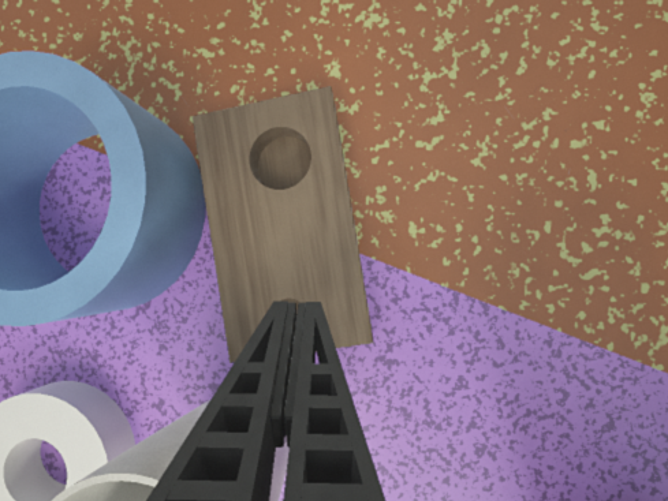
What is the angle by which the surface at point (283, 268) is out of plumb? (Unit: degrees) 90°
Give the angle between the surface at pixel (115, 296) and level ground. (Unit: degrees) 90°
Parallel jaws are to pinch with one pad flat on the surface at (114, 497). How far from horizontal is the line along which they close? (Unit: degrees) 4°
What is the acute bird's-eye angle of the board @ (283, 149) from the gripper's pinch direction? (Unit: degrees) 80°
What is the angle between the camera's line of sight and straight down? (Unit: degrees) 6°
